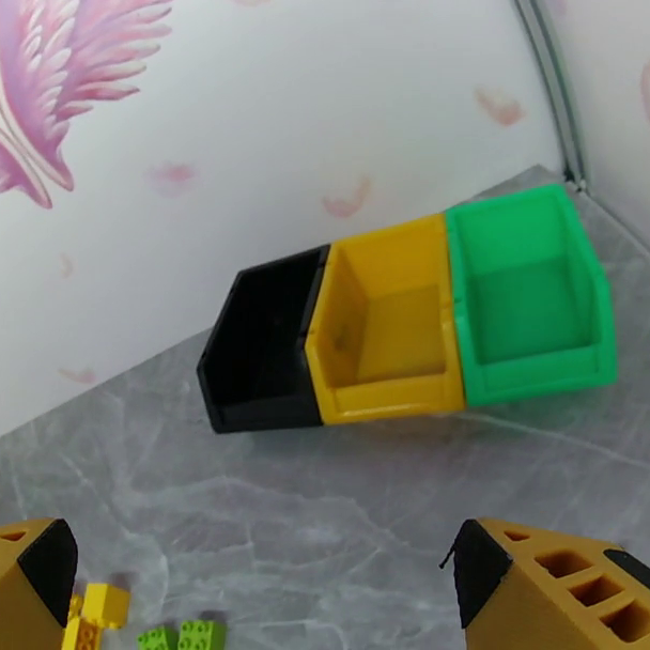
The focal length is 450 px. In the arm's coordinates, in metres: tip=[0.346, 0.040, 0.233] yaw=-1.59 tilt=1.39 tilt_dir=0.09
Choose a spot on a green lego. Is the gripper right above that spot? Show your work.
Green lego: pixel (200, 635)
Going straight down, the gripper lands at: (447, 641)
Gap right in the picture ≈ -0.183 m
Gap up in the picture ≈ 0.032 m
Picture right, in the arm's axes = (cos(yaw), sin(yaw)) = (cos(-1.59), sin(-1.59)) = (-0.019, -1.000)
Picture up, in the arm's axes = (-sin(yaw), cos(yaw)) = (1.000, -0.019)
Move = gap right × picture right + gap up × picture up = -0.183 × (-0.019, -1.000) + 0.032 × (1.000, -0.019) = (0.035, 0.182) m
Target = tip + move = (0.346, 0.040) + (0.035, 0.182) = (0.381, 0.222) m
Distance to move = √(0.035² + 0.182²) = 0.185 m
Lined up (within 0.02 m)? 0.185 ≥ 0.02, so no
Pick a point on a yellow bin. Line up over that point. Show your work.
Yellow bin: pixel (381, 343)
Going straight down, the gripper lands at: (447, 641)
Gap right in the picture ≈ 0.004 m
Gap up in the picture ≈ 0.281 m
Picture right, in the arm's axes = (cos(yaw), sin(yaw)) = (cos(-1.59), sin(-1.59)) = (-0.019, -1.000)
Picture up, in the arm's axes = (-sin(yaw), cos(yaw)) = (1.000, -0.019)
Move = gap right × picture right + gap up × picture up = 0.004 × (-0.019, -1.000) + 0.281 × (1.000, -0.019) = (0.281, -0.009) m
Target = tip + move = (0.346, 0.040) + (0.281, -0.009) = (0.627, 0.031) m
Distance to move = √(0.281² + (-0.009)²) = 0.281 m
Lined up to begin with (within 0.02 m)? 0.281 ≥ 0.02, so no
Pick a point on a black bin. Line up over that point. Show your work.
Black bin: pixel (253, 364)
Going straight down, the gripper lands at: (447, 641)
Gap right in the picture ≈ -0.131 m
Gap up in the picture ≈ 0.315 m
Picture right, in the arm's axes = (cos(yaw), sin(yaw)) = (cos(-1.59), sin(-1.59)) = (-0.019, -1.000)
Picture up, in the arm's axes = (-sin(yaw), cos(yaw)) = (1.000, -0.019)
Move = gap right × picture right + gap up × picture up = -0.131 × (-0.019, -1.000) + 0.315 × (1.000, -0.019) = (0.317, 0.125) m
Target = tip + move = (0.346, 0.040) + (0.317, 0.125) = (0.663, 0.165) m
Distance to move = √(0.317² + 0.125²) = 0.341 m
Lined up to begin with (within 0.02 m)? 0.341 ≥ 0.02, so no
